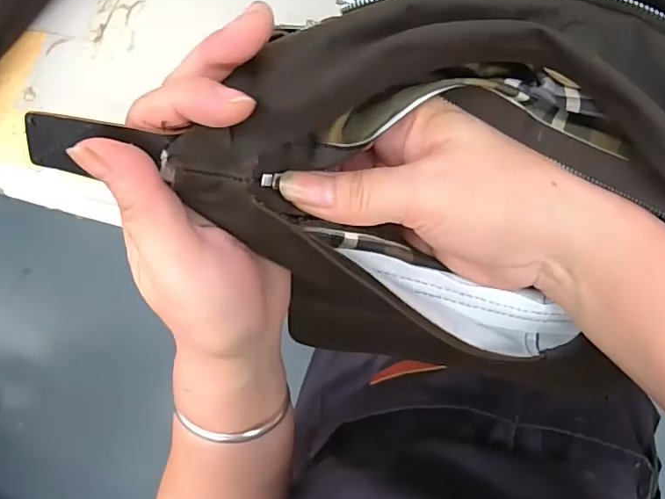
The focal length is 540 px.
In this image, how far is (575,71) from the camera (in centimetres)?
18.0

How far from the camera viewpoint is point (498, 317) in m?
0.241

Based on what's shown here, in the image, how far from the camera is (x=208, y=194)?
0.186m

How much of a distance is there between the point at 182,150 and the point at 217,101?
23 mm

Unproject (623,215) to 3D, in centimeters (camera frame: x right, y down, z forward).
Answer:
(10.5, -1.5, 17.5)

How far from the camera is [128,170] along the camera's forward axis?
169 mm

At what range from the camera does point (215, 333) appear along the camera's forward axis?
0.193 metres

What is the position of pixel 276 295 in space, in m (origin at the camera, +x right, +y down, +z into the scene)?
(-0.024, 0.019, 0.228)

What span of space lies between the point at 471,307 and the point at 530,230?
68 mm

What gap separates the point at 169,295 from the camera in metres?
0.184

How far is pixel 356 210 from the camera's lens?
0.637ft

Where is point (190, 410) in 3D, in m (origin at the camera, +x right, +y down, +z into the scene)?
(-0.065, 0.073, 0.235)

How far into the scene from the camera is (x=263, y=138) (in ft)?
0.600

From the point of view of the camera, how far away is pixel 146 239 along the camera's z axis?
17.5 cm
